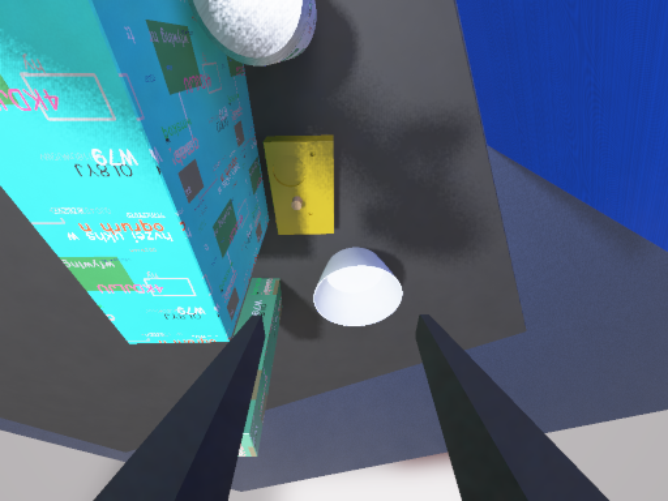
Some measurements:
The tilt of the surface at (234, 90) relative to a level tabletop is 90°.
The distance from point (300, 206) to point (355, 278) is 16.5cm.
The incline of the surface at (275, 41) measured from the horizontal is 1°.
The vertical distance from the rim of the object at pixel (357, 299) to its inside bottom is 5.5cm.
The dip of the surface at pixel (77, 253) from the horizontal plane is 0°.
